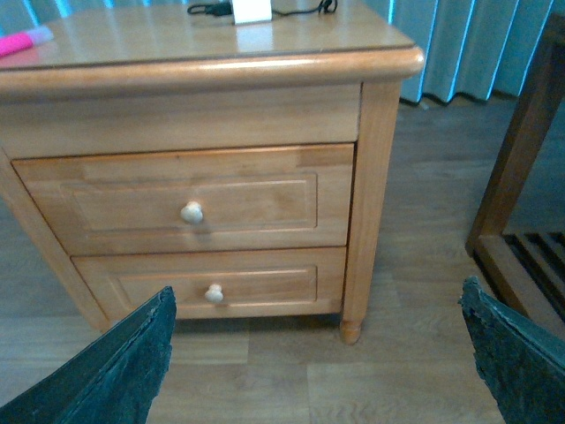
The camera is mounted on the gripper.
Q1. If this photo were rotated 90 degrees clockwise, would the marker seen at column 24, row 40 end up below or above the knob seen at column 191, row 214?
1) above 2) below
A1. 1)

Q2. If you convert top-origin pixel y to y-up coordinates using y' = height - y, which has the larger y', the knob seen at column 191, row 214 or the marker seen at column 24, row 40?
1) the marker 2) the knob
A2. 1)

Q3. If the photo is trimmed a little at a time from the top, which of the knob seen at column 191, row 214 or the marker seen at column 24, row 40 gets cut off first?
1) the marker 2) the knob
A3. 1)

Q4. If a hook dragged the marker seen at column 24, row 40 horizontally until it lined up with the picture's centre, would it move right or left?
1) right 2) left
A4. 1)

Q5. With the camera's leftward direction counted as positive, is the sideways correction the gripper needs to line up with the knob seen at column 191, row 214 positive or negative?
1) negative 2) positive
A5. 2)

